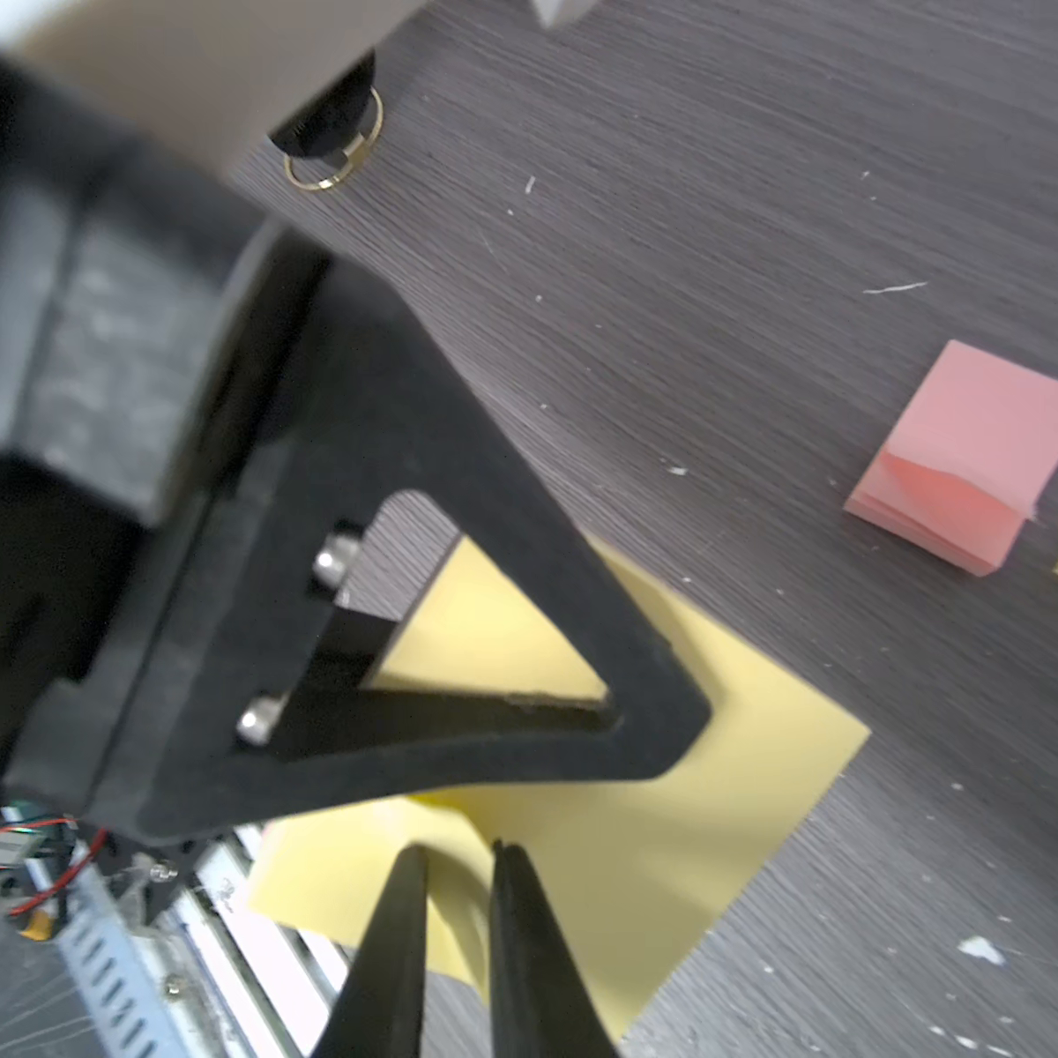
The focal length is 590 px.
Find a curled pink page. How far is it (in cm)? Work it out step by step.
Position in the image: (964, 465)
Endpoints: (919, 545), (1020, 366)
Size in the image = sqrt((1020 - 919)^2 + (545 - 366)^2) = 206 px
Actual size ≈ 7.9 cm
Depth = focal length * actual size / size in the image = 590 * 7.9 / 206 = 22.6 cm
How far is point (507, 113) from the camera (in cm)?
34.7
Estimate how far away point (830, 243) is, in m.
0.27
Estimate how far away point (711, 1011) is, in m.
0.22
